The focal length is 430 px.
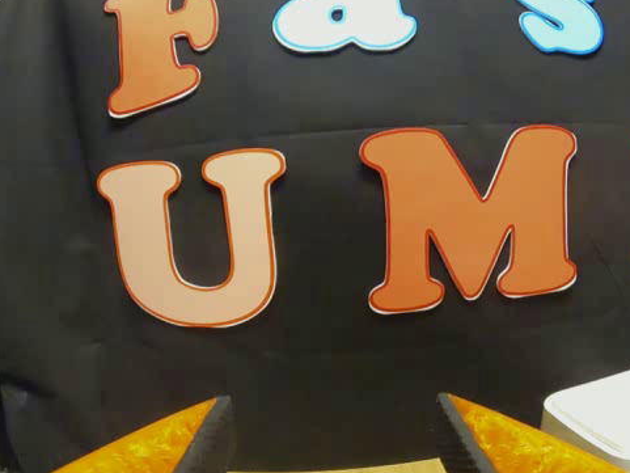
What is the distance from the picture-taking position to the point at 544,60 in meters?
0.587

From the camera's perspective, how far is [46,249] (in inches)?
24.45

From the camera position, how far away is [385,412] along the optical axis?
0.644 metres

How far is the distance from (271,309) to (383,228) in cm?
22.1

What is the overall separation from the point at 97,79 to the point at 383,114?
500 mm

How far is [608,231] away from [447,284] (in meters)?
0.306

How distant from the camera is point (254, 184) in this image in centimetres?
62.2

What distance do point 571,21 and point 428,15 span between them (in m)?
0.281

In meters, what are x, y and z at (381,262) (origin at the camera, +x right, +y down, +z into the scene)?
(0.100, 0.045, 0.624)

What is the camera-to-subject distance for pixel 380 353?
0.639 metres

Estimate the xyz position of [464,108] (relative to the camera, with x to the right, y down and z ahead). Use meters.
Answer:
(0.235, -0.229, 0.605)

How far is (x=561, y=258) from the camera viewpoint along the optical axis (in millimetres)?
602

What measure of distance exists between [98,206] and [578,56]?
89.9cm

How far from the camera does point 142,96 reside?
2.025 ft

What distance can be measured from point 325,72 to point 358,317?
1.430ft

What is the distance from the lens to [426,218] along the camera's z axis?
0.608m

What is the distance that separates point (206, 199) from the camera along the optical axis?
62.8 cm

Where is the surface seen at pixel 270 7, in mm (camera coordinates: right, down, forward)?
(-79, -435, 606)
